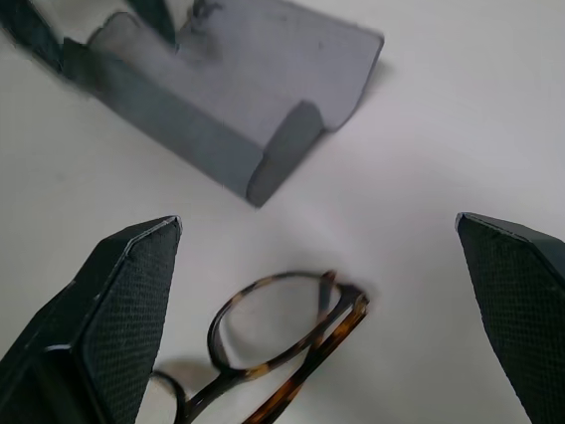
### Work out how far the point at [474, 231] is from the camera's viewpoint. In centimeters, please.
9.3 cm.

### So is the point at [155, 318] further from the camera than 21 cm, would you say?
No.

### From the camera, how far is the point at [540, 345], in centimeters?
6.9 cm.

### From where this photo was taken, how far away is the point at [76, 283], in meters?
0.066 m.

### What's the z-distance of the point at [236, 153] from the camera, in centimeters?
18.4 cm.

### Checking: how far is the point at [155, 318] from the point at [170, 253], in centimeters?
1.7 cm.

